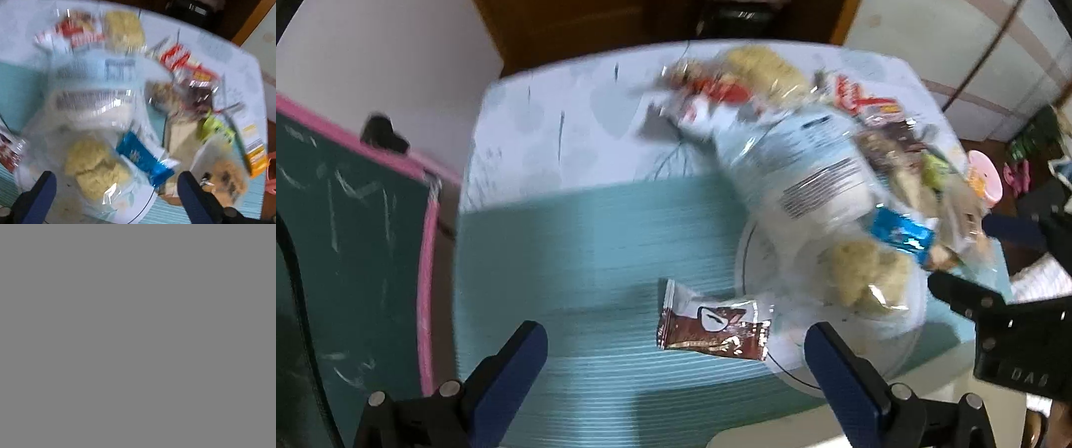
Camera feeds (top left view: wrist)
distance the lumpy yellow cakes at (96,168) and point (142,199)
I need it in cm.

About 7.5 cm, straight-line.

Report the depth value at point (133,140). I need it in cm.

22.6 cm from the camera.

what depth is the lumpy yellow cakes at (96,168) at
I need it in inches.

Somewhere near 8.0 in.

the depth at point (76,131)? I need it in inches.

That's 9.5 in.

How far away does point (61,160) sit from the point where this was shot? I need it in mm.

223 mm, roughly.

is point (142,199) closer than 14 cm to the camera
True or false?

False

